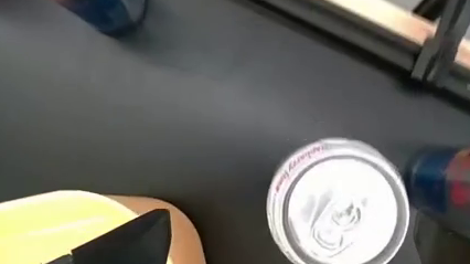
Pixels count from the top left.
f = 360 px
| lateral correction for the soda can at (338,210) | right |
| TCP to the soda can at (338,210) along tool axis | 4 cm |
